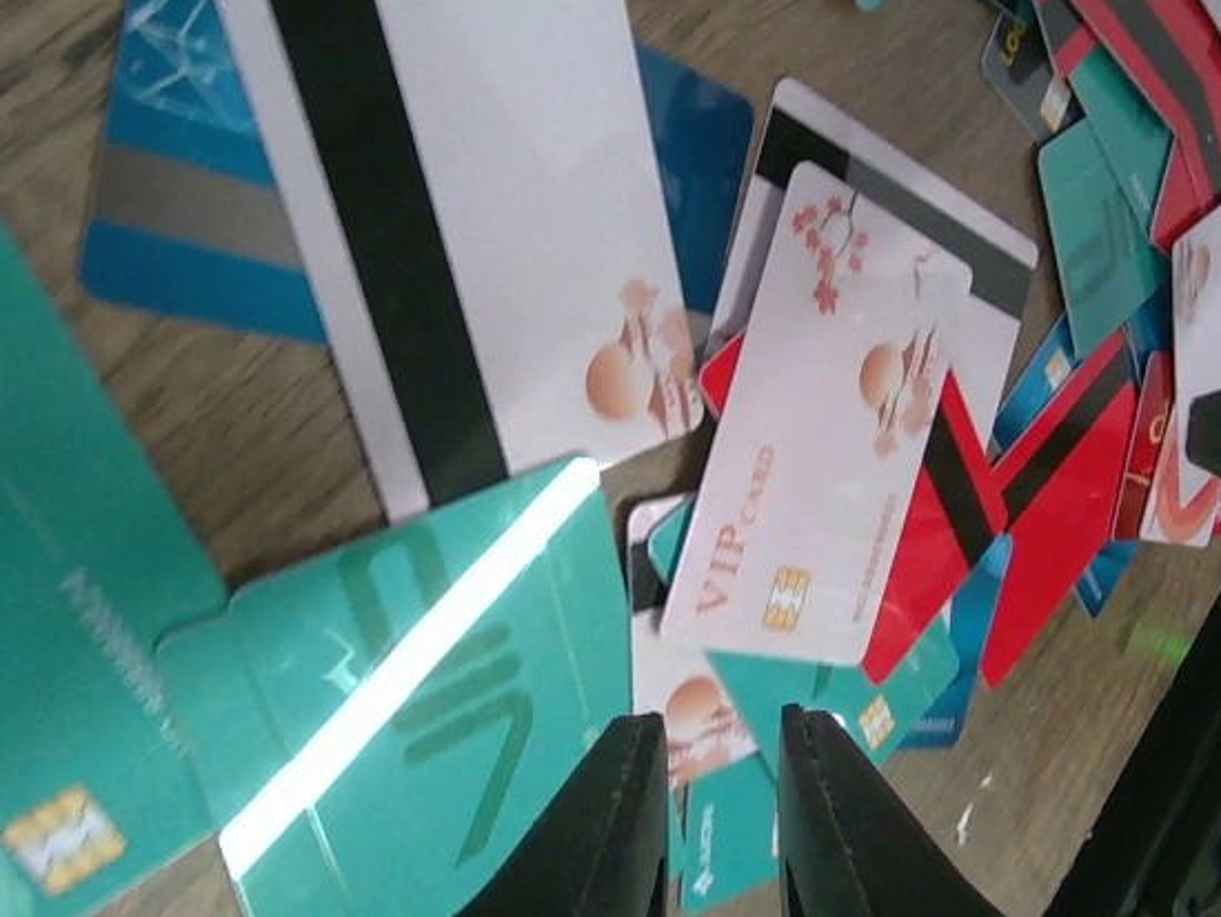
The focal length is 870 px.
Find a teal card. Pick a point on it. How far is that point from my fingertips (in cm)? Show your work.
Where the fingertips would meet: pixel (725, 764), depth ~ 9.5 cm
Teal card: pixel (387, 704), depth ~ 12.2 cm
Forward = object depth - fingertip depth = 12.2 - 9.5 = 2.7 cm
Right of the fingertips ~ -4.8 cm
Down from the fingertips ~ 0.2 cm
Straight-line distance = sqrt(forward**2 + right**2 + down**2) = sqrt(2.7**2 + (-4.8)**2 + 0.2**2) = 5.5 cm
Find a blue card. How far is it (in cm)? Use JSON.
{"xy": [189, 234], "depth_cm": 9.9}
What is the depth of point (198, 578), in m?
0.105
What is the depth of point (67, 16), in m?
0.089
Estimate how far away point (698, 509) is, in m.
0.148
